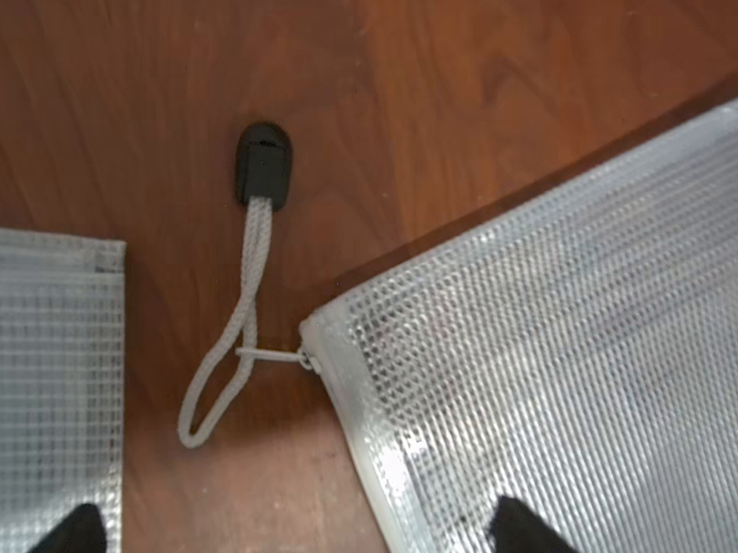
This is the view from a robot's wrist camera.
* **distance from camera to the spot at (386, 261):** 13 cm.
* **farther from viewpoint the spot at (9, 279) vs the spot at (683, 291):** The spot at (683, 291).
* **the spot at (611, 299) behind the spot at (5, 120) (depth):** 7 cm.
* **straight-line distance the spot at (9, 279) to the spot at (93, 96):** 5 cm.
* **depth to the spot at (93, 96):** 10 cm.
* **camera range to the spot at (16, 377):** 10 cm.
